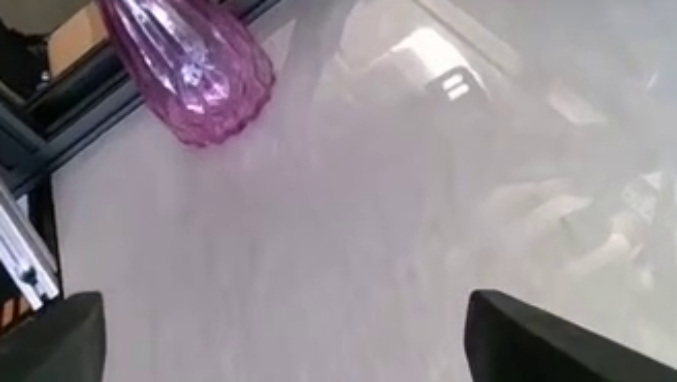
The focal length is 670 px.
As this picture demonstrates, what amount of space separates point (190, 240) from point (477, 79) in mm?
154

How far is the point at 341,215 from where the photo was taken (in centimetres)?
29.6

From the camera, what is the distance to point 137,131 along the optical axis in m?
0.41

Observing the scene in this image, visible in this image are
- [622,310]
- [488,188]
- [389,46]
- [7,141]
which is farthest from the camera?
[7,141]

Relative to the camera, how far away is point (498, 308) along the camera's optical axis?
0.342ft

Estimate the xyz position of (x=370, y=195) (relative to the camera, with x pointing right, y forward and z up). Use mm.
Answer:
(12, 295, -2)

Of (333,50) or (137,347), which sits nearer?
(137,347)

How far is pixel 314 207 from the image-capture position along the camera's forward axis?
0.31m

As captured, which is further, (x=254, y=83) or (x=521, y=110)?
(x=254, y=83)

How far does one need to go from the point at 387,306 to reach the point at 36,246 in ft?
0.71

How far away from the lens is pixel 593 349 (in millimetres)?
86

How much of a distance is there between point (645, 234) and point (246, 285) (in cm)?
15.5

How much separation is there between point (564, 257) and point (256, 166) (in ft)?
0.51

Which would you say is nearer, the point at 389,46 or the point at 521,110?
the point at 521,110

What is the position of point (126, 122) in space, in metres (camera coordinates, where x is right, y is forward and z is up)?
(-0.136, 0.418, 0.044)

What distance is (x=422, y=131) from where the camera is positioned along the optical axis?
0.993 feet

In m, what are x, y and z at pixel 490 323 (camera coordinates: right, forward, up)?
(0.023, 0.108, -0.020)

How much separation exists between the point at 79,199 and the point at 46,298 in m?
0.07

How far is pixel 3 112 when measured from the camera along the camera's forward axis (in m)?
0.39

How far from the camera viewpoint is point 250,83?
0.36 metres

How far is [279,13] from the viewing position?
405 millimetres

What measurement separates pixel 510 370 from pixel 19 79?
43.6 cm

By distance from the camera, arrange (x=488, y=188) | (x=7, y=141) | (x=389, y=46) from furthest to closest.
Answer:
(x=7, y=141)
(x=389, y=46)
(x=488, y=188)
